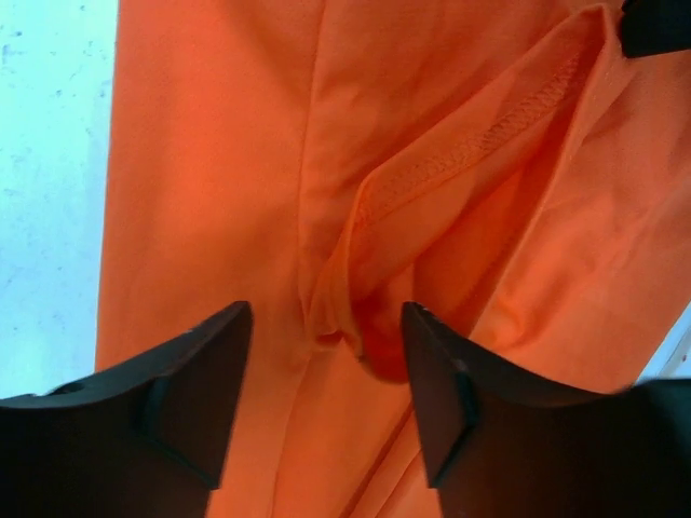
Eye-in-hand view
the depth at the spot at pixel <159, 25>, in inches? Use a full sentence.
The distance between the lens and the spot at pixel <159, 25> is 5.5 inches.

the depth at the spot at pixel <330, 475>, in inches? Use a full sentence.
The distance between the lens and the spot at pixel <330, 475> is 8.5 inches.

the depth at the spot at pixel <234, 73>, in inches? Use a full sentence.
The distance between the lens and the spot at pixel <234, 73> is 5.8 inches.

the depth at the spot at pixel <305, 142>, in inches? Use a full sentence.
The distance between the lens and the spot at pixel <305, 142> is 6.0 inches.

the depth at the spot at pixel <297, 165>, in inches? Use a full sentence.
The distance between the lens and the spot at pixel <297, 165> is 6.3 inches.

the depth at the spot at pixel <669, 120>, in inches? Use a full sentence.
The distance between the lens and the spot at pixel <669, 120> is 6.1 inches.

